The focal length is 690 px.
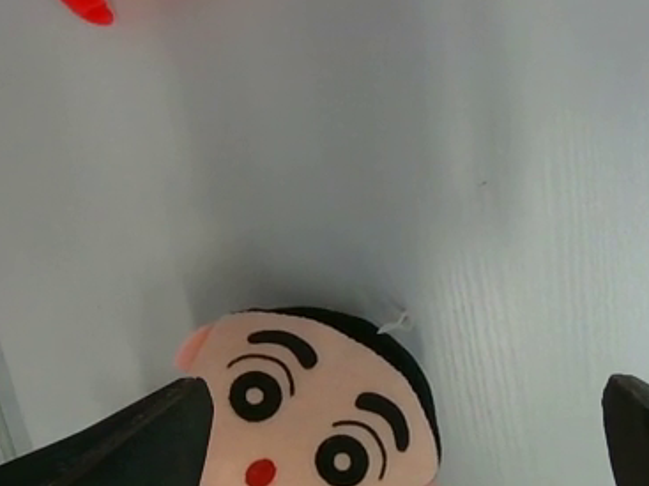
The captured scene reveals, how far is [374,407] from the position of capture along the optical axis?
28.3 cm

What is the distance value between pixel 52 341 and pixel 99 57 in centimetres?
15.0

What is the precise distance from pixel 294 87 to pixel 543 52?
0.392 feet

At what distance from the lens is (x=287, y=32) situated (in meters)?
0.339

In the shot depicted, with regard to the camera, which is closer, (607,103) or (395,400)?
(395,400)

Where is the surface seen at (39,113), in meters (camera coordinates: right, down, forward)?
(-0.139, -0.062, 0.362)

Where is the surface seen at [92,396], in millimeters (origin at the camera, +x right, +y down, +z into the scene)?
(-126, 85, 386)

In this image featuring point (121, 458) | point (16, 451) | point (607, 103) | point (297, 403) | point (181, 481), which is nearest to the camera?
point (121, 458)

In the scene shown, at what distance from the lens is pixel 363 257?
353 millimetres

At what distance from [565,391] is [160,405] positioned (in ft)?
0.913

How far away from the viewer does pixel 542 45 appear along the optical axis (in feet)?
1.063

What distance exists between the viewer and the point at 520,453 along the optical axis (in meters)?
0.359

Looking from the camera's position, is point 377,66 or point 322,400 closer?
point 322,400

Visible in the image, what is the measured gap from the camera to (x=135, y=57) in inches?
13.80

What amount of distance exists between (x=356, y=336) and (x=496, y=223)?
94 mm

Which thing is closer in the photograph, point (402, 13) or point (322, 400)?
point (322, 400)

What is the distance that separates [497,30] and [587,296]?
0.137 m

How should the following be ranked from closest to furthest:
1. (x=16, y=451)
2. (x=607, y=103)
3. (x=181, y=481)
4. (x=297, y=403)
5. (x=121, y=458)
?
(x=121, y=458) → (x=181, y=481) → (x=297, y=403) → (x=607, y=103) → (x=16, y=451)

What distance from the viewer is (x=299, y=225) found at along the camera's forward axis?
35.4cm

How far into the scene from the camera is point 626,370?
344mm

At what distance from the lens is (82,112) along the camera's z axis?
14.13 inches

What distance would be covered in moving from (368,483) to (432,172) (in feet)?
0.499

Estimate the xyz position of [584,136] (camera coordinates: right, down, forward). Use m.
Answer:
(0.126, -0.051, 0.328)
